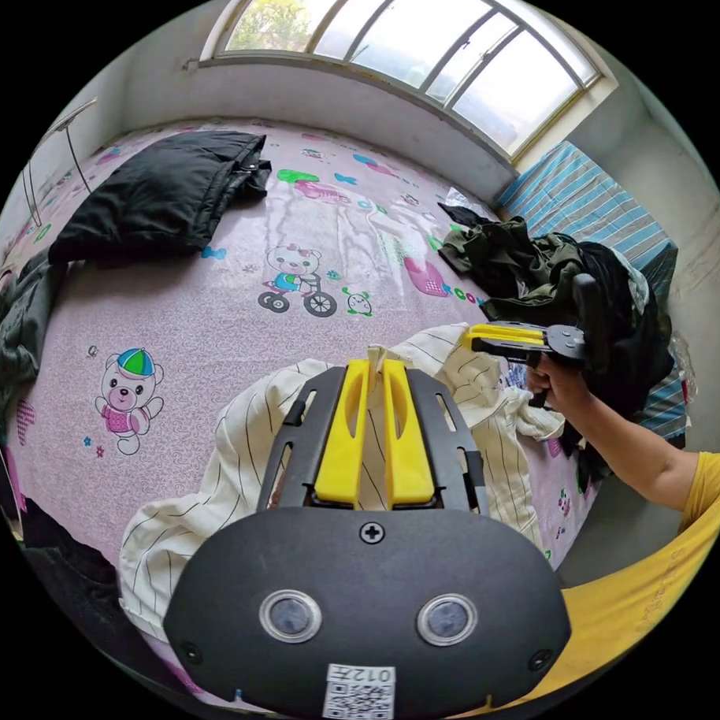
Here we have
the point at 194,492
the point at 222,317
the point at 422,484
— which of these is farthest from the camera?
the point at 222,317

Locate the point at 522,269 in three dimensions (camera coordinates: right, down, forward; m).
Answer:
(0.456, -0.261, 0.493)

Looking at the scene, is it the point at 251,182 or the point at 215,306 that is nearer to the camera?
the point at 215,306

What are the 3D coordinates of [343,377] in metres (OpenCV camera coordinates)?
(-0.008, 0.008, 0.107)

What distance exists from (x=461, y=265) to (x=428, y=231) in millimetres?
148

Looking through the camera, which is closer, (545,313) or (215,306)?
(215,306)

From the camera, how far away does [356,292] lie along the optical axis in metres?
0.350

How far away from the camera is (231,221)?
319mm

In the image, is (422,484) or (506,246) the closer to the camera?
(422,484)

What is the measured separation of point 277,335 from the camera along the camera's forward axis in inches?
10.62

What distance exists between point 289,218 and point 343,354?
30.4 centimetres

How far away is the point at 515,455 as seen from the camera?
0.287 metres

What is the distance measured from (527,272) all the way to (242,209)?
716 mm

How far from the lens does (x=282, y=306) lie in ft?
0.948

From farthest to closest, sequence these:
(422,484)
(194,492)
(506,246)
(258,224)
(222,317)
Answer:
(506,246) > (258,224) > (222,317) > (194,492) > (422,484)

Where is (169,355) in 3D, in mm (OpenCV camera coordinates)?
(-223, -7, 204)

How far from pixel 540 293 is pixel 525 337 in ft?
1.352

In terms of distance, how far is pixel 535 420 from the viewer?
36.5 centimetres

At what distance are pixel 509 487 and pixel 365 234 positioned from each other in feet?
1.840

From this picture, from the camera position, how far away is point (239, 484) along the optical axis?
0.559 feet

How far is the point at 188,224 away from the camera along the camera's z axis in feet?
0.695

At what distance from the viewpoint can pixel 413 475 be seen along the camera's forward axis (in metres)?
0.065

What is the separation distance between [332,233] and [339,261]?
0.276 feet
